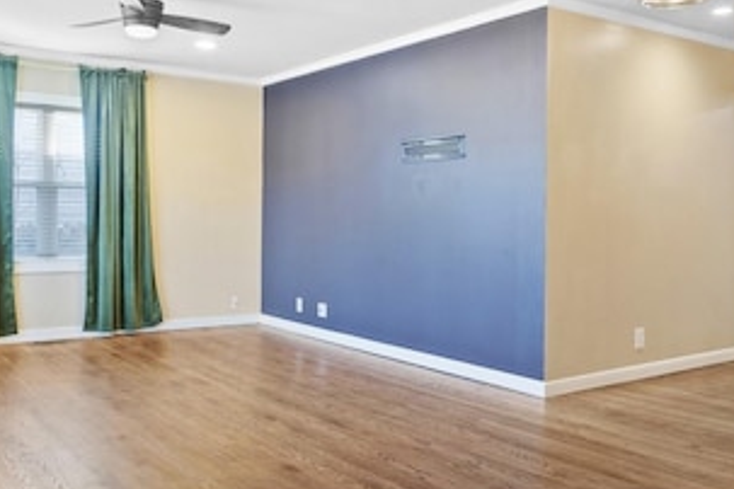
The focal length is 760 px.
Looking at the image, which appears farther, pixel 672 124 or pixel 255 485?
pixel 672 124

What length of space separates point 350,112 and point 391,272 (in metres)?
1.52

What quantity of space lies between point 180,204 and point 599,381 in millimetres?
4292

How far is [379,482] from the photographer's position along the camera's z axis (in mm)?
3338

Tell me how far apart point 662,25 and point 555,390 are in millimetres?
2752

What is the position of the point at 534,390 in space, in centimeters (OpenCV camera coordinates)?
(106, 93, 494)

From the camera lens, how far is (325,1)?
4986mm

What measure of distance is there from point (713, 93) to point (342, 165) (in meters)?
3.05

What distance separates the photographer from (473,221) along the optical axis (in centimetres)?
541

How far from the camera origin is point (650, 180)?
5.54 metres

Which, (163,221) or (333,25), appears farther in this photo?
(163,221)

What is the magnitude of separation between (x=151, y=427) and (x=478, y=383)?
7.44 feet

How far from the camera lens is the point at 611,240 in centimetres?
529

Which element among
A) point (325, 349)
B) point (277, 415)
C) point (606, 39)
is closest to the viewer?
point (277, 415)

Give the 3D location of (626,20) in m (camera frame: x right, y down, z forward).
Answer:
(1.80, -1.57, 5.31)

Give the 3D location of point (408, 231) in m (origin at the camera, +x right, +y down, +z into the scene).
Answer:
(0.32, -0.11, 6.00)

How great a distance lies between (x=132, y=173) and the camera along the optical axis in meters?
6.96

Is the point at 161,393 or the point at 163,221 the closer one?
the point at 161,393

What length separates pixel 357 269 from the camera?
654cm

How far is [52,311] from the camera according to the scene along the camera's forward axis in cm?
677

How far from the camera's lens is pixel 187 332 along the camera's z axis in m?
7.27

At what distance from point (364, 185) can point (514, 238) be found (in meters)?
1.78

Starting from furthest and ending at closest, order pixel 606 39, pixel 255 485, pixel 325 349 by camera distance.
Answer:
1. pixel 325 349
2. pixel 606 39
3. pixel 255 485
